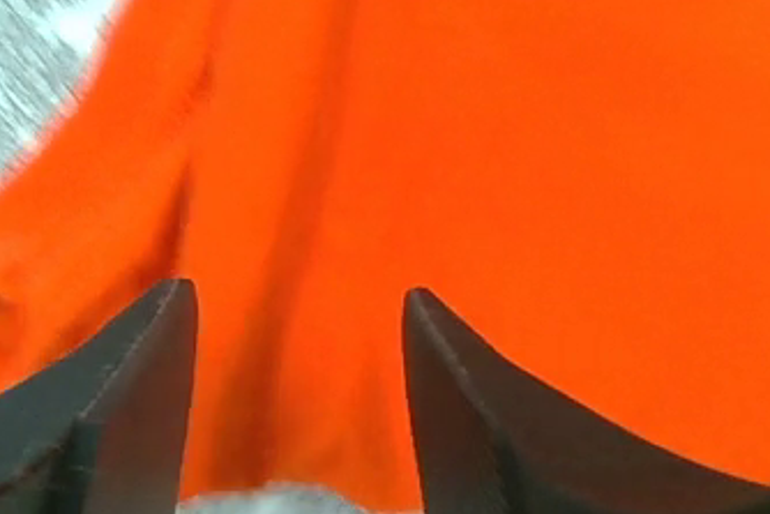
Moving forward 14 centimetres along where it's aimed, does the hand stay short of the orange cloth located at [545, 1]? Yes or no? No.
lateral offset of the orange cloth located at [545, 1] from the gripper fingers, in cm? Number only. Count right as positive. 6.1
